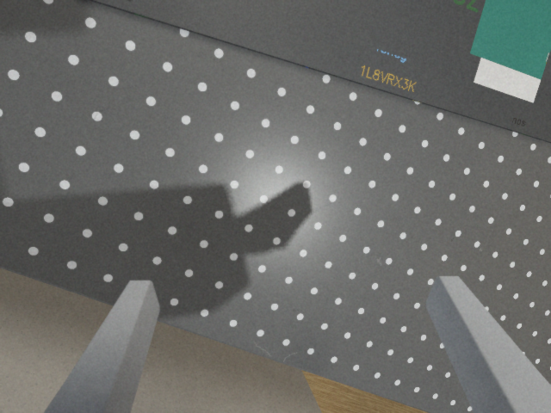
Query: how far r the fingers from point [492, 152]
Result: 7.2 inches
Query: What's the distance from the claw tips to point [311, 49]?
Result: 5.1 inches
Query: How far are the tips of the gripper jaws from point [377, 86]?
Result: 5.2 inches
